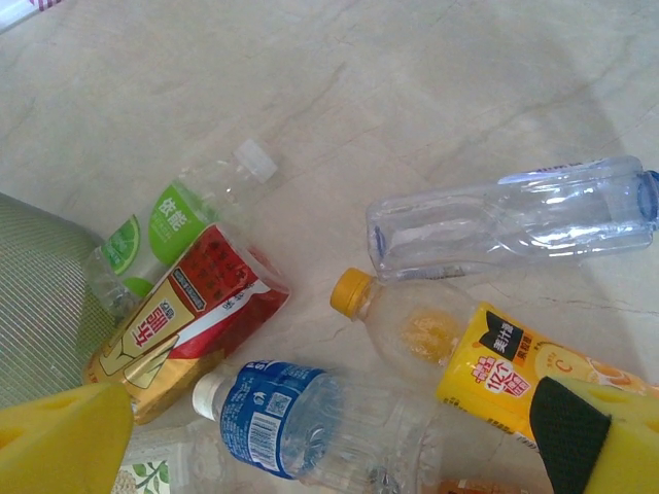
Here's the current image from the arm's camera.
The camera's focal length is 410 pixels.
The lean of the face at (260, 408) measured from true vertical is 65°.
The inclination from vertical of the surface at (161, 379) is 38°.
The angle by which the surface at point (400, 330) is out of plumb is 71°.
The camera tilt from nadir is 21°.
